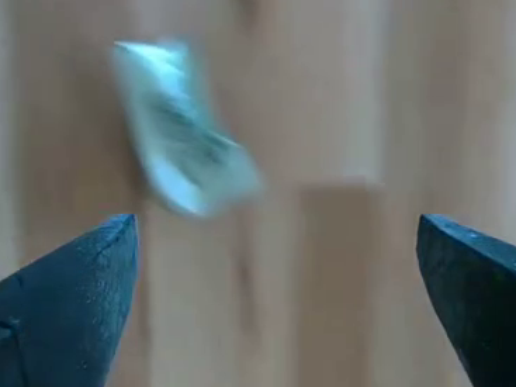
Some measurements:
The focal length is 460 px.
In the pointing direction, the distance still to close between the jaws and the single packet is 5.2cm.
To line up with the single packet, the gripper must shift left.
